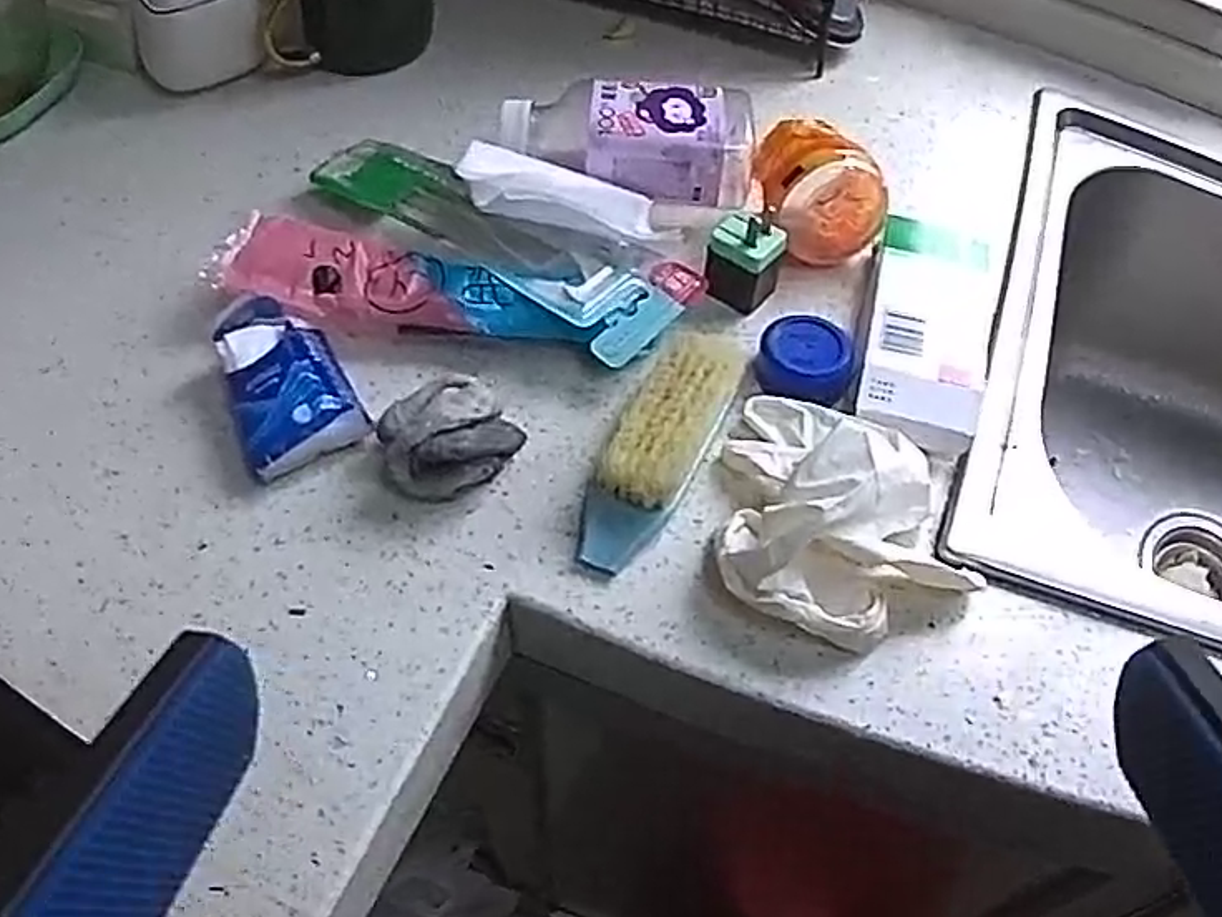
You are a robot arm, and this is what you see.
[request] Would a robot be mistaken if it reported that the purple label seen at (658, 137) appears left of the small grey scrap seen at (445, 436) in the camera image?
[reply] yes
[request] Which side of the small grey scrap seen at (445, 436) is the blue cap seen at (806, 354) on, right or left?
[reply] right
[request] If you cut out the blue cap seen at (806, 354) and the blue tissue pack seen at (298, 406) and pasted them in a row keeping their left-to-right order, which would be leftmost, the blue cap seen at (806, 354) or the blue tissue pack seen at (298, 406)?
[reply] the blue tissue pack
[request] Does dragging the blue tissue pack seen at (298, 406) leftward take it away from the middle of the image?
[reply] yes
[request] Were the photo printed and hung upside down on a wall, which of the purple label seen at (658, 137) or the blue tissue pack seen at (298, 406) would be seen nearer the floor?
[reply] the purple label
